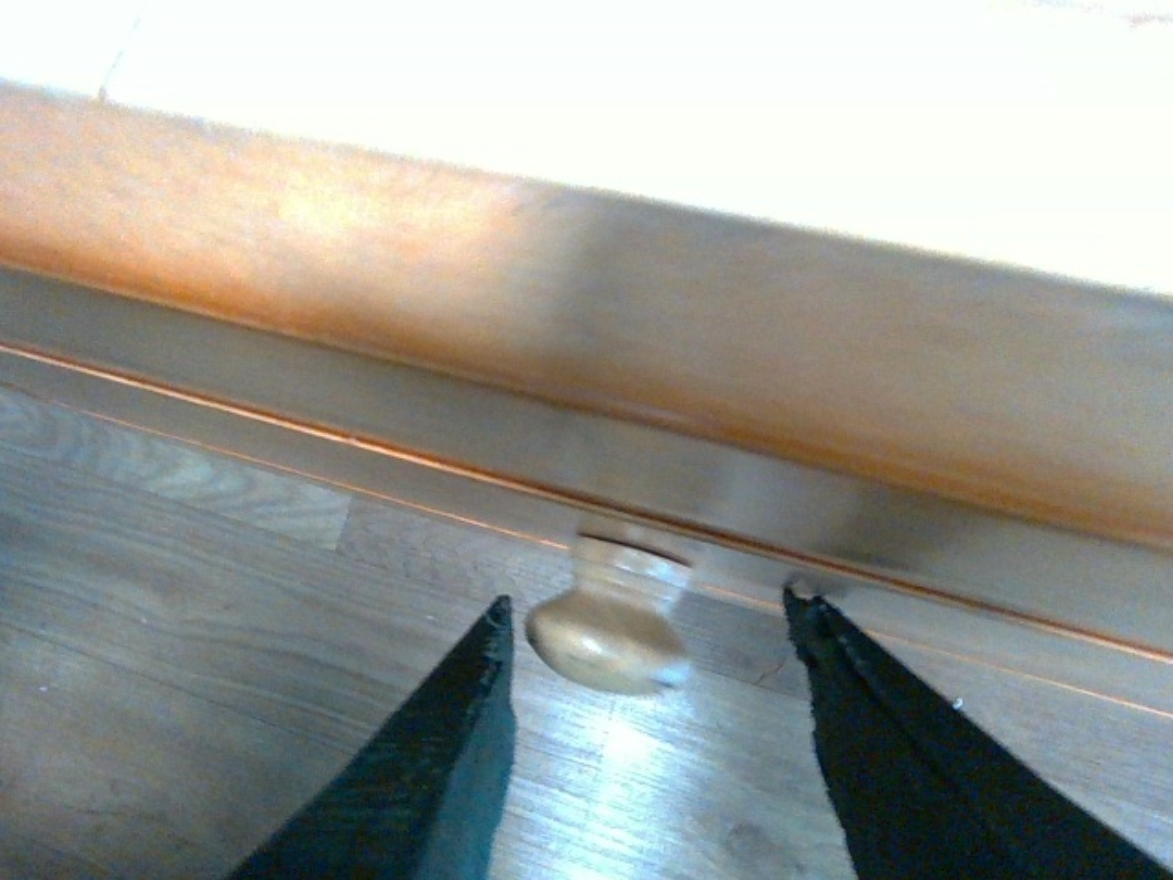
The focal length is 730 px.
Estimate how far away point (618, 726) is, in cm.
44.6
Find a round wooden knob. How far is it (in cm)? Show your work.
Position in the image: (609, 635)
Edge pixels: (592, 689), (644, 544)
Span in pixels = sqrt((644 - 592)^2 + (689 - 544)^2) = 154 px
Physical span ≈ 2.2 cm
Depth = focal length * physical span / span in pixels = 730 * 2.2 / 154 = 10.4 cm
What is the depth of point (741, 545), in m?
0.098
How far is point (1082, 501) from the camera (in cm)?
5.4
